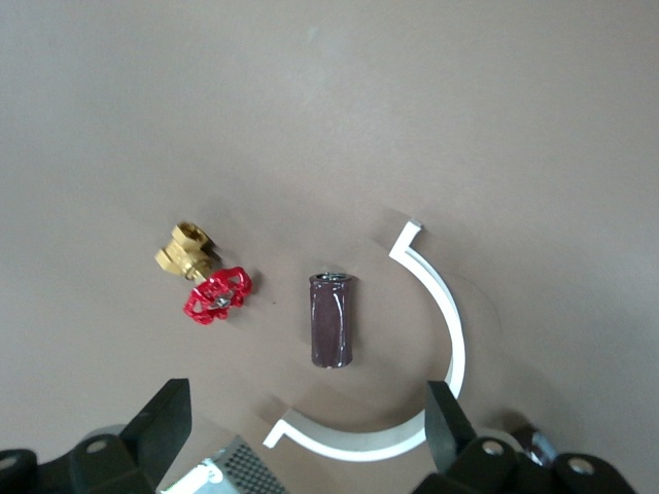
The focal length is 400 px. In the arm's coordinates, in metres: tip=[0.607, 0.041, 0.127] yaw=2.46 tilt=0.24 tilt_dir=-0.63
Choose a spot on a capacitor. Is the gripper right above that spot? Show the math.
Capacitor: at (332, 320)
Where the gripper would land: (362, 318)
Gap right in the image: about -0.017 m
Gap up in the image: about 0.003 m
Image right, in the arm's axes = (cos(yaw), sin(yaw)) = (cos(2.46), sin(2.46)) = (-0.777, 0.630)
Image up, in the arm's axes = (-sin(yaw), cos(yaw)) = (-0.630, -0.777)
Move = gap right * image right + gap up * image up = -0.017 * (-0.777, 0.630) + 0.003 * (-0.630, -0.777) = (0.011, -0.013) m
New position = tip + move = (0.607, 0.041) + (0.011, -0.013) = (0.618, 0.028) m
Length of the move = sqrt(0.011^2 + (-0.013)^2) = 0.017 m
Lined up (within 0.02 m)? 0.017 < 0.02, so yes
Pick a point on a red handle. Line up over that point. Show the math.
Red handle: at (219, 295)
Where the gripper would land: (362, 318)
Gap right in the image: about -0.095 m
Gap up in the image: about 0.021 m
Image right, in the arm's axes = (cos(yaw), sin(yaw)) = (cos(2.46), sin(2.46)) = (-0.777, 0.630)
Image up, in the arm's axes = (-sin(yaw), cos(yaw)) = (-0.630, -0.777)
Move = gap right * image right + gap up * image up = -0.095 * (-0.777, 0.630) + 0.021 * (-0.630, -0.777) = (0.061, -0.076) m
New position = tip + move = (0.607, 0.041) + (0.061, -0.076) = (0.668, -0.035) m
Length of the move = sqrt(0.061^2 + (-0.076)^2) = 0.097 m
Lined up to begin with (within 0.02 m)? 0.097 >= 0.02, so no
